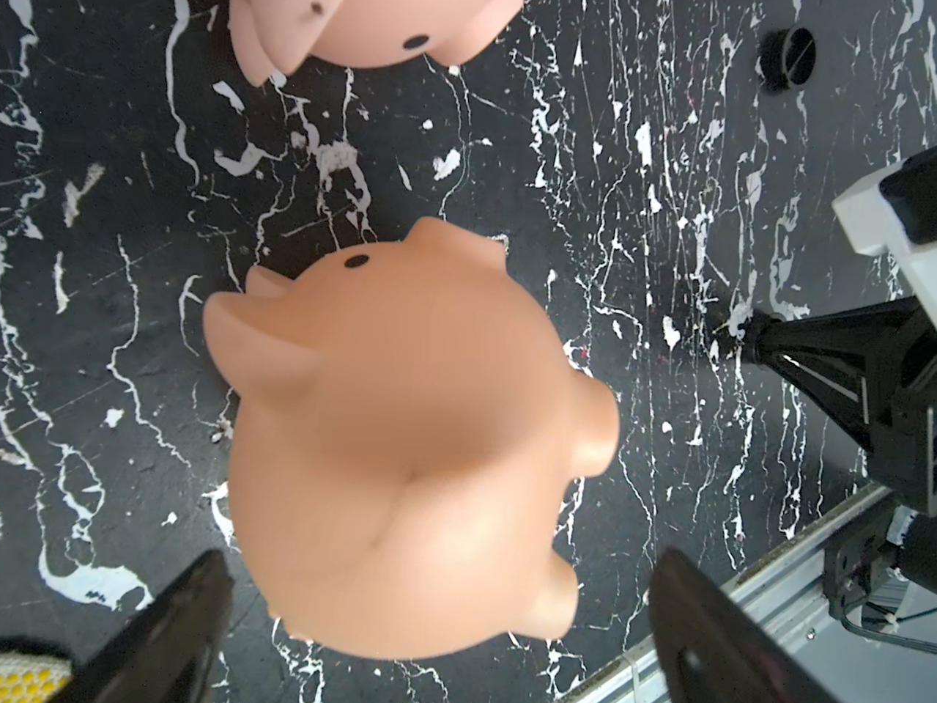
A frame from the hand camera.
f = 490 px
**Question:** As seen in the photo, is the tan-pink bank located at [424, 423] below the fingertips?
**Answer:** no

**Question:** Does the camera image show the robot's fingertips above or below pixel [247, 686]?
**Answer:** above

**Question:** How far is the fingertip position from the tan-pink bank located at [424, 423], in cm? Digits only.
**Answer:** 3.0

